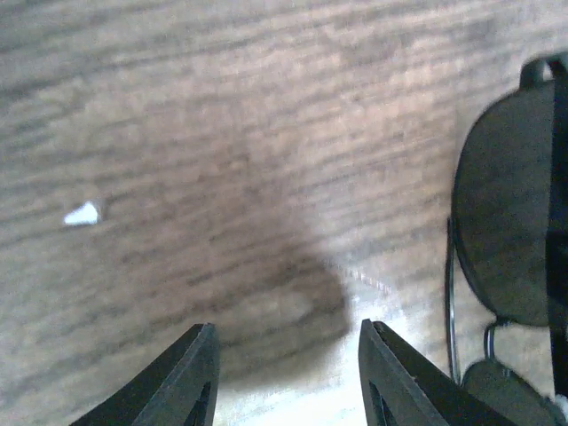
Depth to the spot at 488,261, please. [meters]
Around 0.107 m.

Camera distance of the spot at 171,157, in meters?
It's 0.091 m away.

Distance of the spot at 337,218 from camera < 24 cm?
Yes.

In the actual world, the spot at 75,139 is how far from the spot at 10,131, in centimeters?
Roughly 1.5 cm in a straight line.

